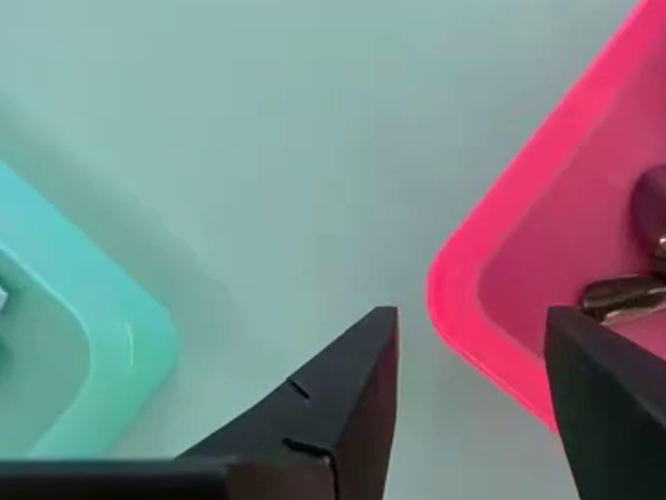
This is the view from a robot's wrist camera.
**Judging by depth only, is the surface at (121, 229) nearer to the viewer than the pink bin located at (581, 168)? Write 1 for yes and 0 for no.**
0

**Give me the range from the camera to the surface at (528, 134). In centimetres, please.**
Around 22.6 cm.

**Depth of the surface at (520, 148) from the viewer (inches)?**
Roughly 8.9 in from the viewpoint.

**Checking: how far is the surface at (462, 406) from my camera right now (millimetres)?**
I'd say 223 mm.

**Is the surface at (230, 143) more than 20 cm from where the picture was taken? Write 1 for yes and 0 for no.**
1

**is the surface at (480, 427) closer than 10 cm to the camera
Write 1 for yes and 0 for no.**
0

